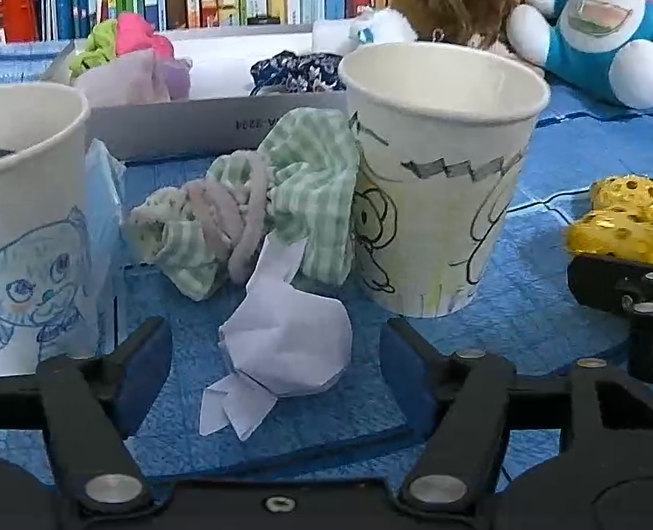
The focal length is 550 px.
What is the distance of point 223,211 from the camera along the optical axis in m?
0.19

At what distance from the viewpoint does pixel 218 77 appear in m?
0.42

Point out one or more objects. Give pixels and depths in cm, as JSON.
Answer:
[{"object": "green gingham scrunchie", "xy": [283, 195], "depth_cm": 18.5}, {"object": "crumpled white tissue", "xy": [283, 343], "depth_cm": 14.5}]

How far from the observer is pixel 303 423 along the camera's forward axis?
16.8 cm

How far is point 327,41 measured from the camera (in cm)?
41.9

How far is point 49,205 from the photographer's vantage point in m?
0.14

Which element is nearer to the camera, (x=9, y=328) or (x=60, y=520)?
(x=60, y=520)

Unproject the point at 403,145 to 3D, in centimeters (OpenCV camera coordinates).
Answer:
(2.4, -3.6, 16.6)

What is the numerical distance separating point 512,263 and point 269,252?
121mm

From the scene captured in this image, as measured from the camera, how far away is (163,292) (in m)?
0.21

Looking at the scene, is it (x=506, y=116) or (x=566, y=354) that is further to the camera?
(x=566, y=354)

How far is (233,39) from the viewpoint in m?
0.48

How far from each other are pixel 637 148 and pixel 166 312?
13.78 inches

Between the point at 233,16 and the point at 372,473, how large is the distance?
1.770 ft

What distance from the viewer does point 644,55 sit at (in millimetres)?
353

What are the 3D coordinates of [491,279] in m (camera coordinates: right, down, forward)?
(0.071, 0.007, 0.232)

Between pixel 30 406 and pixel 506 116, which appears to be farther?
pixel 506 116

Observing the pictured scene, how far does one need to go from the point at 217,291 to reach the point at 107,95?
6.35 inches
